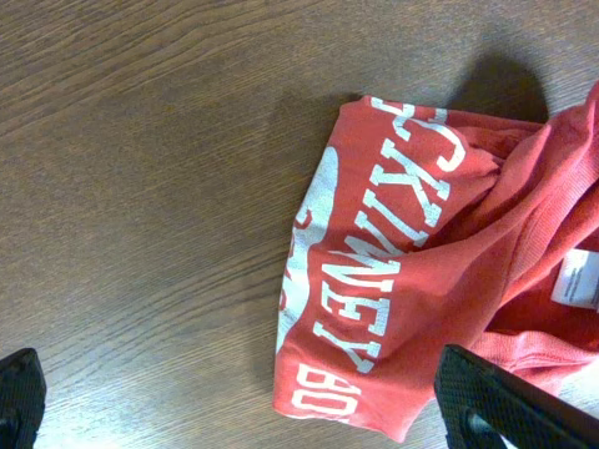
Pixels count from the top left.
Query: Approach-axis distance from fingertips to the red fabric at <539, 198>, please. Answer in a sentence.
Result: Along where the gripper points, the separation between its tips and the red fabric at <539, 198> is 12.6cm.
Query: Left or right of the claw is the red fabric at <539, 198>? Answer in a sentence.
Result: Relative to the end effector, the red fabric at <539, 198> falls on the right.
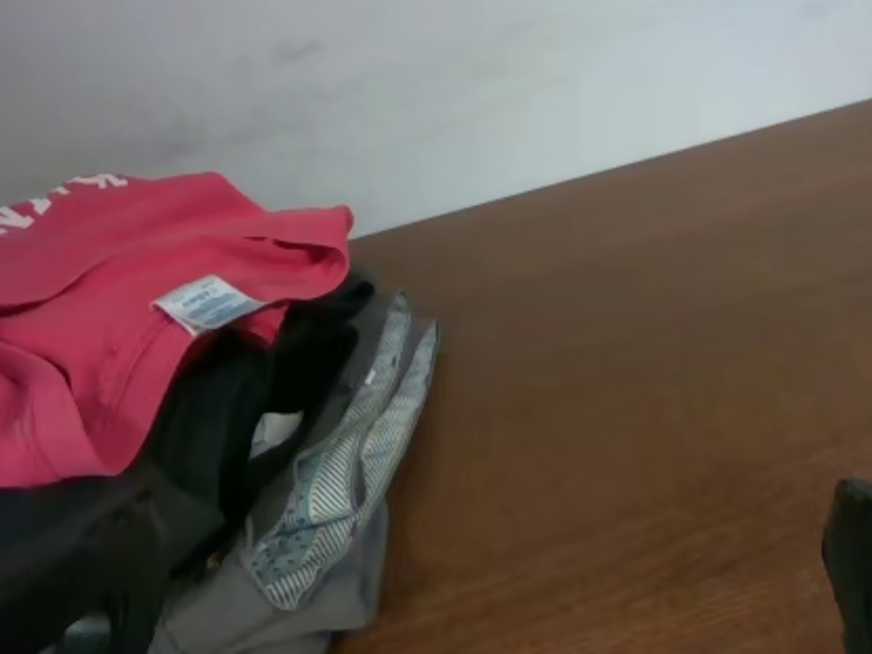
Query: Approach-axis distance from fingertips to the grey garment at <221, 619>, please. Answer in a sentence.
Result: Along where the gripper points, the separation between its tips and the grey garment at <221, 619> is 8.8cm.
Query: Left or right of the claw is the red fabric at <11, 346>? Answer in a sentence.
Result: Relative to the end effector, the red fabric at <11, 346> falls on the left.
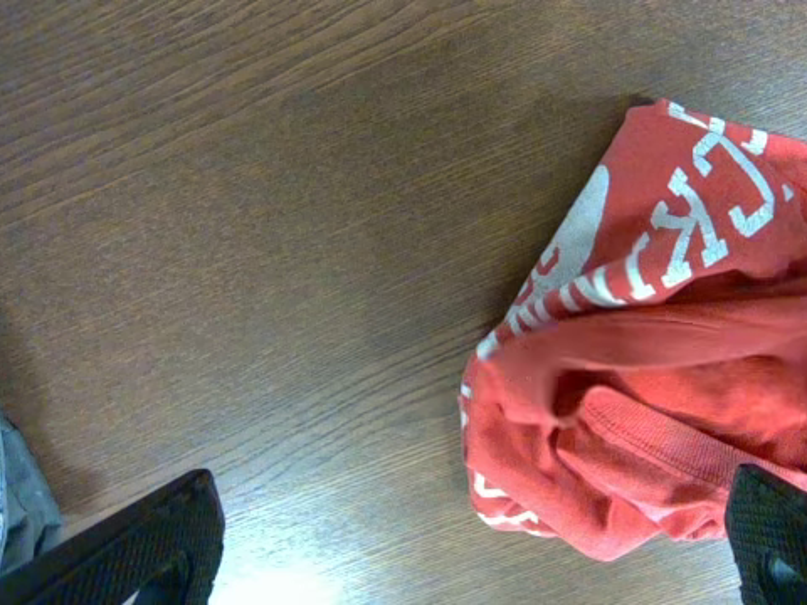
Query: Approach-axis distance from fingertips to the red fabric at <743, 311>, please. Answer in a sentence.
Result: Along where the gripper points, the separation between its tips and the red fabric at <743, 311> is 13.1cm.
Query: Left or right of the claw is the red fabric at <743, 311>? Answer in a sentence.
Result: Relative to the end effector, the red fabric at <743, 311> falls on the right.
